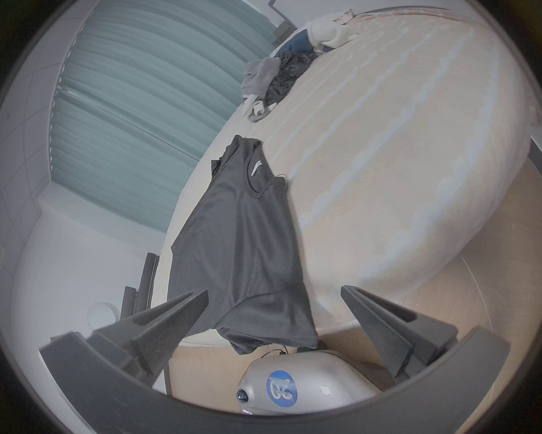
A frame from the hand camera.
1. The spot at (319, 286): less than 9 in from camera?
yes
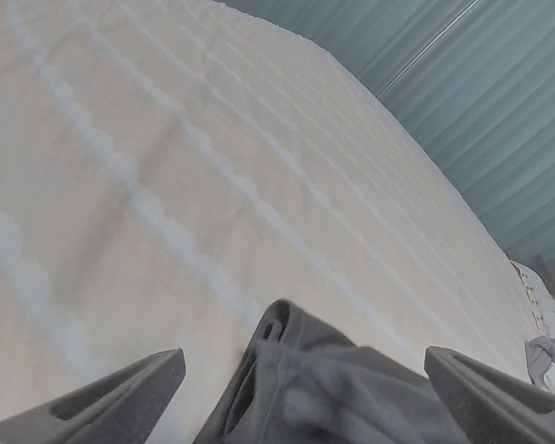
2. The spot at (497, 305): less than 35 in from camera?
yes
